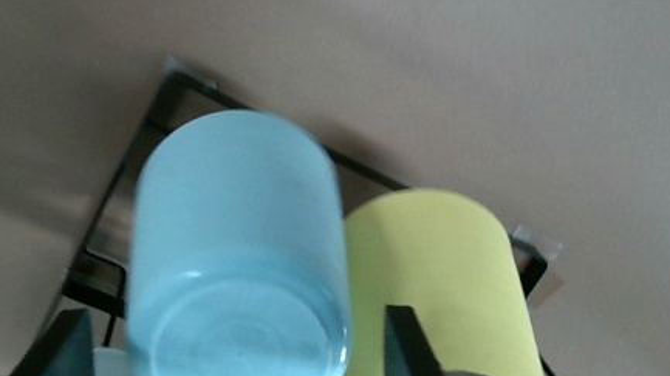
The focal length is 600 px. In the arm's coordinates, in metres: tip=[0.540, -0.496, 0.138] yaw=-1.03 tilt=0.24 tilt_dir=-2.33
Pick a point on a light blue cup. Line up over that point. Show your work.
Light blue cup: at (239, 314)
Where the gripper would land: (239, 327)
Gap right in the picture ≈ 0.001 m
Gap up in the picture ≈ 0.008 m
Picture right, in the arm's axes = (cos(yaw), sin(yaw)) = (cos(-1.03), sin(-1.03)) = (0.515, -0.857)
Picture up, in the arm's axes = (-sin(yaw), cos(yaw)) = (0.857, 0.515)
Move = gap right × picture right + gap up × picture up = 0.001 × (0.515, -0.857) + 0.008 × (0.857, 0.515) = (0.007, 0.003) m
Goal = tip + move = (0.540, -0.496) + (0.007, 0.003) = (0.547, -0.493) m
Length of the move = √(0.007² + 0.003²) = 0.008 m
Lined up before moving (within 0.02 m)? 0.008 < 0.02, so yes
